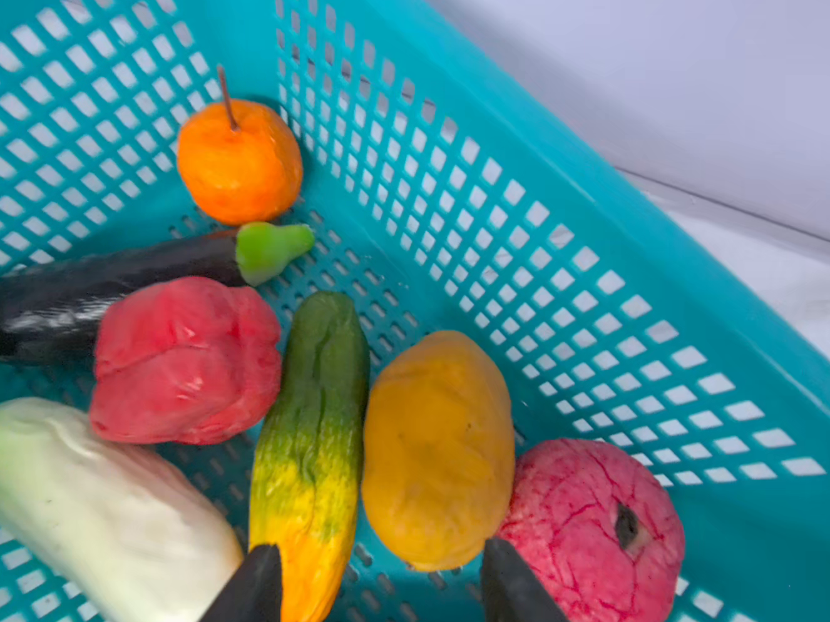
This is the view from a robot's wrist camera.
Input: Would rotating the camera to the right push the white radish further from the centre of view?
Output: Yes.
Input: After rotating the image a quarter turn to the left, would the white radish sit below or above the green-yellow cucumber?
Output: Below.
Input: Trimming a strip off just one side edge, which side, left or right, would you crop to cut out the dark eggplant but keep the yellow-orange mango?
Output: Left.
Input: With y measured downward from the top of the image, whose center has the higher y number, the yellow-orange mango or the dark eggplant?
Output: The yellow-orange mango.
Input: Which side of the photo, top or bottom, should a crop start from so that the dark eggplant disappears before the yellow-orange mango?
Output: Top.
Input: If I drag the pink fruit at (590,539) straight away from the red pepper at (186,361), which way does it move in the image, left or right?
Output: Right.
